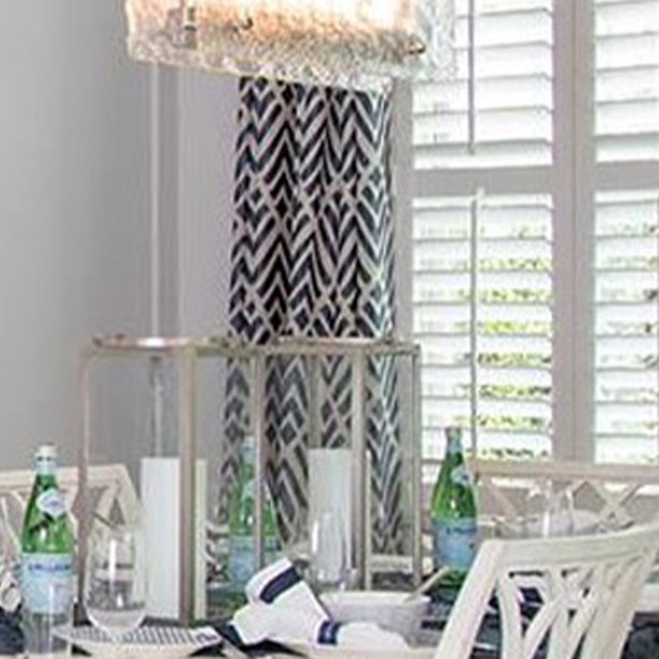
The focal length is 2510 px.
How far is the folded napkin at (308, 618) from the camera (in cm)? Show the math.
Opposite edges: (224, 630), (405, 637)
Real size ~ 24.9 cm
Size in pixels = sqrt((405 - 224)**2 + (637 - 630)**2) = 181 px
Distance = focal length * real size / size in pixels = 2510 * 24.9 / 181 = 345.3 cm
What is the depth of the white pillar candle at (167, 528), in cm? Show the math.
Opposite edges: (173, 456), (173, 619)
Real size ~ 23.9 cm
Size in pixels = 619 - 456 = 163 px
Distance = focal length * real size / size in pixels = 2510 * 23.9 / 163 = 368.0 cm
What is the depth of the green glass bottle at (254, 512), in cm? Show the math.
Opposite edges: (248, 437), (248, 581)
Real size ~ 22.4 cm
Size in pixels = 581 - 437 = 144 px
Distance = focal length * real size / size in pixels = 2510 * 22.4 / 144 = 390.4 cm
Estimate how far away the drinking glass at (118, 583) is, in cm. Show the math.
Opposite edges: (114, 524), (114, 642)
Real size ~ 16.6 cm
Size in pixels = 642 - 524 = 118 px
Distance = focal length * real size / size in pixels = 2510 * 16.6 / 118 = 353.1 cm
